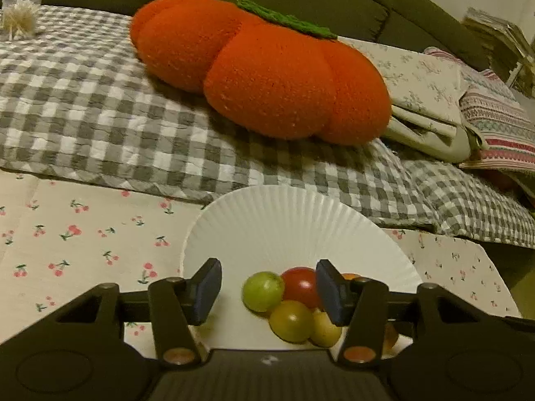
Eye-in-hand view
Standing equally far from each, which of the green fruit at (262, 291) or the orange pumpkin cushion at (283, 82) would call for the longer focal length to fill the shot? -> the green fruit
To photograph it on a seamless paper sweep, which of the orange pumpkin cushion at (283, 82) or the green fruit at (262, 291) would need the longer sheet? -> the orange pumpkin cushion
